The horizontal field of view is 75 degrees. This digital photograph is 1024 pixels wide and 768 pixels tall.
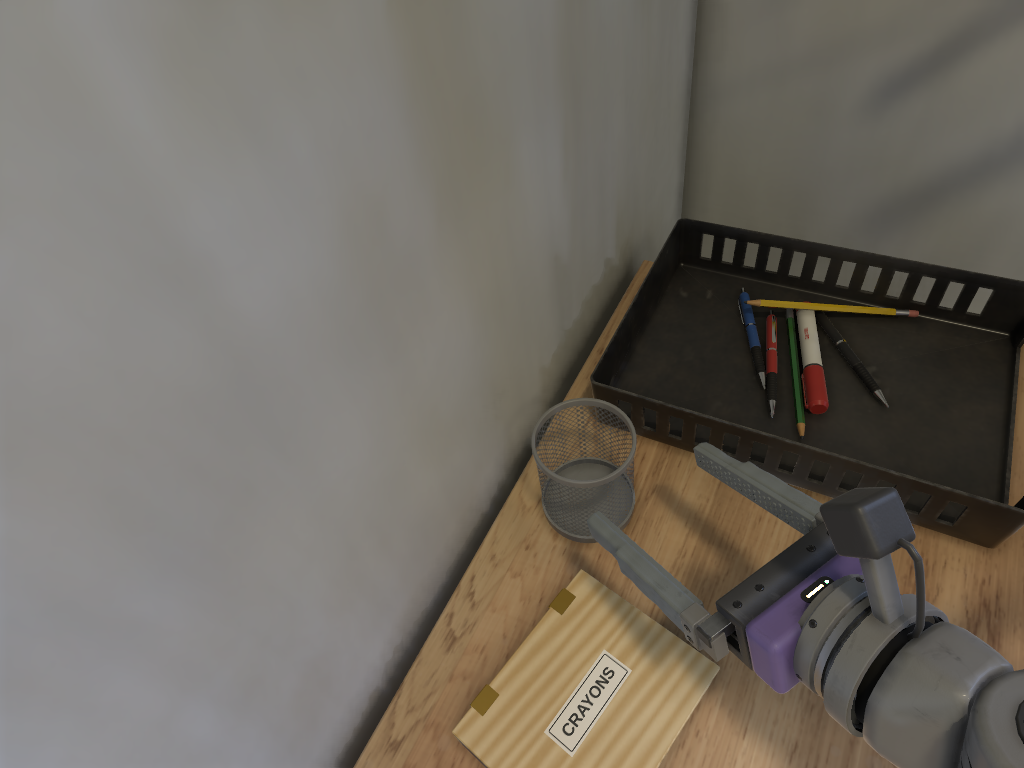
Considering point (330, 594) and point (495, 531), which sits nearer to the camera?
point (330, 594)

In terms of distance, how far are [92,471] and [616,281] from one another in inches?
23.87

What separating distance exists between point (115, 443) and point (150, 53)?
138mm

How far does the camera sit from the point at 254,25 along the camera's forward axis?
0.253 meters

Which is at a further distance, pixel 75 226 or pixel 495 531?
pixel 495 531

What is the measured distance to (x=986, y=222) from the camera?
2.522 feet

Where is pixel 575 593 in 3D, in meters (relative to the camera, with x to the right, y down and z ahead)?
(0.049, 0.161, 0.512)

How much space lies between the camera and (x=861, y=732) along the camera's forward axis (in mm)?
314

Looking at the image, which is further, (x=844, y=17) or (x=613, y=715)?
(x=844, y=17)

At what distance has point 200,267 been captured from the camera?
0.861ft

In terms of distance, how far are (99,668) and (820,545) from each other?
34.2 cm

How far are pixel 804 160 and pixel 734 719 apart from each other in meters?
0.647

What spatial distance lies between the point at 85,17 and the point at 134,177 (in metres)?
0.048

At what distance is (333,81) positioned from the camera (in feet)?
0.973

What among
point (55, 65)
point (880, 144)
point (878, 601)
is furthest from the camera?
point (880, 144)

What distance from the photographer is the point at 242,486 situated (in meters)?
0.318

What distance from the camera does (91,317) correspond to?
229mm

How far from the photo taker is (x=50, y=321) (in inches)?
8.55

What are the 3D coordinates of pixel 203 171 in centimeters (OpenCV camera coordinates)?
(-11.6, -8.0, 25.2)

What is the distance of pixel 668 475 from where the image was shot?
602 millimetres

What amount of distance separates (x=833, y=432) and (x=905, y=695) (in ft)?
1.204

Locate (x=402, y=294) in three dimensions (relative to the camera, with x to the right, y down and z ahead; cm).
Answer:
(-6.4, -5.2, 39.1)

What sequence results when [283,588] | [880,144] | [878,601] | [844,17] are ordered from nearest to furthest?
1. [878,601]
2. [283,588]
3. [844,17]
4. [880,144]
